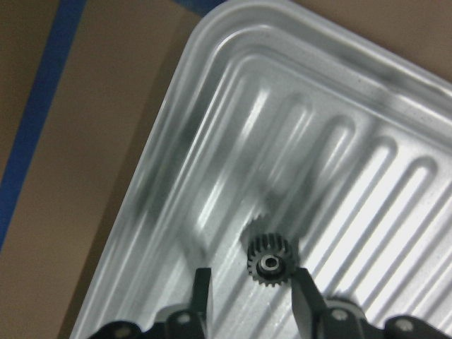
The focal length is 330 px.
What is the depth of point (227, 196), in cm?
14.8
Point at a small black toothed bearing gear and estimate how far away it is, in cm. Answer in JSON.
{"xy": [270, 257], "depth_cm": 14.8}
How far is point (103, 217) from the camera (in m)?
0.155
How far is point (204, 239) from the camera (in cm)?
15.4
